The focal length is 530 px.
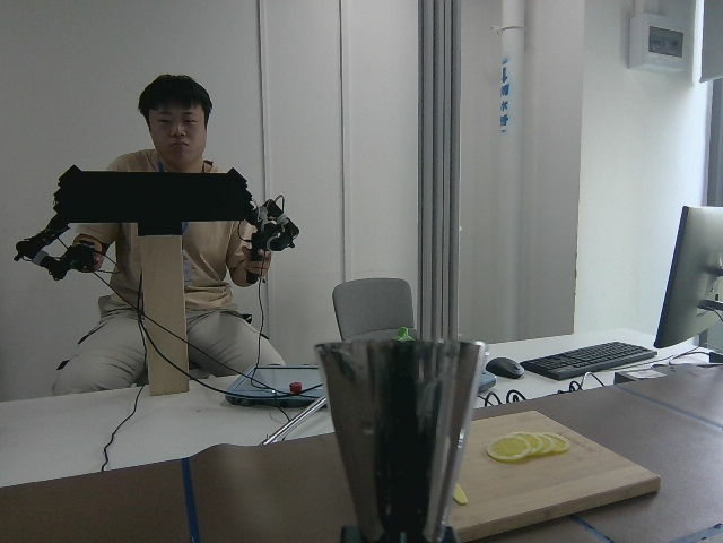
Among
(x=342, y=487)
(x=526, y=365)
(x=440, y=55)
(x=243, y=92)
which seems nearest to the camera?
(x=342, y=487)

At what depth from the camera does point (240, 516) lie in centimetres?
59.8

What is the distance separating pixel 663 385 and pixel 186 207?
111.2 centimetres

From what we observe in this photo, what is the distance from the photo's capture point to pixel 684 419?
86.1 centimetres

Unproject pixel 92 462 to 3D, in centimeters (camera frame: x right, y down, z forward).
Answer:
(-49.0, 34.0, 95.0)

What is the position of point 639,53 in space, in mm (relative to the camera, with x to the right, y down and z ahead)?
(1354, -1075, 2550)

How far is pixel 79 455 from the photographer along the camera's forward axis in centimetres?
98.1

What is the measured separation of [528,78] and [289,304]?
1.713 metres

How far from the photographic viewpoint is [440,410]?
13.1 cm

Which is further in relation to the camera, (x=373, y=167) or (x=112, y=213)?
(x=373, y=167)

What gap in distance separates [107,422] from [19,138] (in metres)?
1.660

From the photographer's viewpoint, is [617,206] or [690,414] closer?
[690,414]

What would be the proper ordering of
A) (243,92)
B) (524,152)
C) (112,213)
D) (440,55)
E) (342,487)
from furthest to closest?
(524,152), (243,92), (112,213), (440,55), (342,487)

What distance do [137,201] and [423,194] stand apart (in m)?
0.749

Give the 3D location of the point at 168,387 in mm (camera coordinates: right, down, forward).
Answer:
(-475, 277, 1292)

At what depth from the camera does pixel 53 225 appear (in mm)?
1234

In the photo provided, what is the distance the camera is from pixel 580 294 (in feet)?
8.554

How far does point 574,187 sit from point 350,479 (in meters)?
2.672

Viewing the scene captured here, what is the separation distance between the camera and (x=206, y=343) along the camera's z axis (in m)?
1.644

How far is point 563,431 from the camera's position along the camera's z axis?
2.544 feet

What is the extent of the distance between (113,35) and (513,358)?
2162 millimetres

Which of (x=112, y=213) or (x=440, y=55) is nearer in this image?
(x=440, y=55)

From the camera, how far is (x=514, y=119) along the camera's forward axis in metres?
2.750
